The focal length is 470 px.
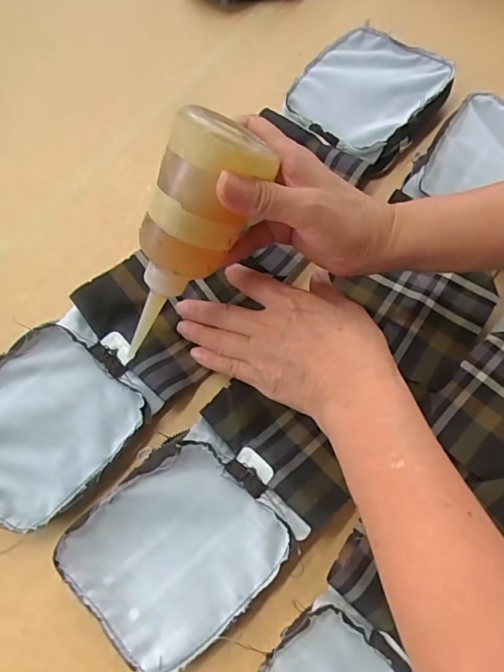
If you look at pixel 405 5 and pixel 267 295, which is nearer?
pixel 267 295

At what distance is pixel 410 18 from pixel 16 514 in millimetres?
603

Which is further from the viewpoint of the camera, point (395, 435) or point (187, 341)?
point (187, 341)

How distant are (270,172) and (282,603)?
0.930ft

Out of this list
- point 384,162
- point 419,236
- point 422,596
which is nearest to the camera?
point 422,596

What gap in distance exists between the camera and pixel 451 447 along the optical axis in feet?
1.144

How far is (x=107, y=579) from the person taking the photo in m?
0.320

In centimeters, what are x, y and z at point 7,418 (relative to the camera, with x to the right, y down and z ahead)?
(-17.6, 5.9, 34.1)

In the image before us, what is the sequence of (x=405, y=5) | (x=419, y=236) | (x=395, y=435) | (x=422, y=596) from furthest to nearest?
1. (x=405, y=5)
2. (x=419, y=236)
3. (x=395, y=435)
4. (x=422, y=596)

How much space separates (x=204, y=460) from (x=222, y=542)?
0.056 m

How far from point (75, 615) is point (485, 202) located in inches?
15.17

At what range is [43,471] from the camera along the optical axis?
0.338m

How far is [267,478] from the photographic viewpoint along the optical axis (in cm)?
32.9

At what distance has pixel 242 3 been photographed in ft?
1.592

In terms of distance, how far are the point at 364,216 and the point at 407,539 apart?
18.4cm

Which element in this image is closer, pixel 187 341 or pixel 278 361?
pixel 278 361

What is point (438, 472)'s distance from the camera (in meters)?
0.232

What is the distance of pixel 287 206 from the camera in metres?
0.278

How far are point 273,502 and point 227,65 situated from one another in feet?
1.365

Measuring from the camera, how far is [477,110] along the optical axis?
429 millimetres

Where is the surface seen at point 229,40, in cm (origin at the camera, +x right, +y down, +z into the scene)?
(-2.3, -29.6, 47.5)

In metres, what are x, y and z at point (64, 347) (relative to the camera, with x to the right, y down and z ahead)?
(-0.143, 0.009, 0.362)

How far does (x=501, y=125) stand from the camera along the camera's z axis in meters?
0.428
